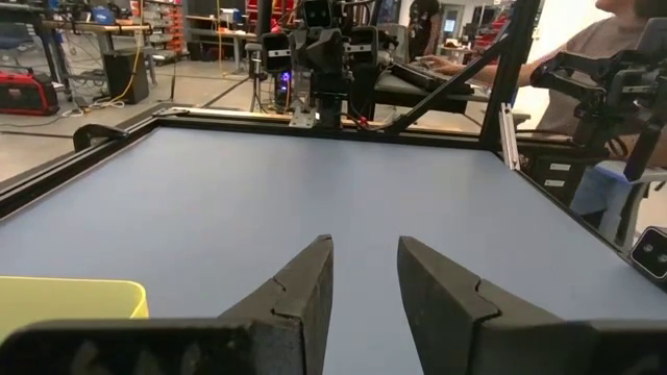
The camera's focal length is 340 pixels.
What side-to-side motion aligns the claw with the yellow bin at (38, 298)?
22.3 cm left.
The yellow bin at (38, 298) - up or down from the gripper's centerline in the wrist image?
Down.
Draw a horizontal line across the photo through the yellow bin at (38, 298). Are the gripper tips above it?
Yes.
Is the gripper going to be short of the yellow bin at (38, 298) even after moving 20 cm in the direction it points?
No.
